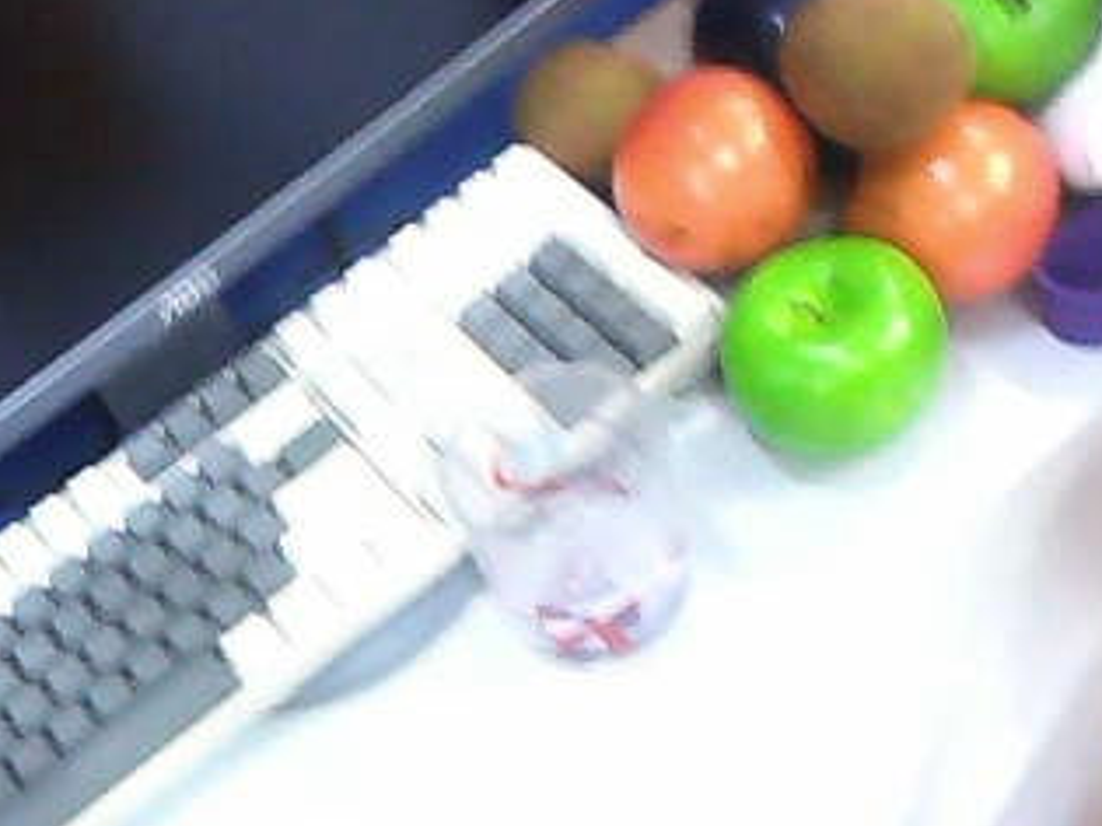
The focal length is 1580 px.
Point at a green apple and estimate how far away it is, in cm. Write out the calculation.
Location: (837, 327)
Edge pixels: (732, 395), (935, 294)
Size in pixels = sqrt((935 - 732)^2 + (395 - 294)^2) = 227 px
Real size: about 7.9 cm
Distance = focal length * real size / size in pixels = 1580 * 7.9 / 227 = 55.0 cm
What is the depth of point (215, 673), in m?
0.611
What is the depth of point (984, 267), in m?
0.598
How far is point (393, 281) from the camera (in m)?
0.675
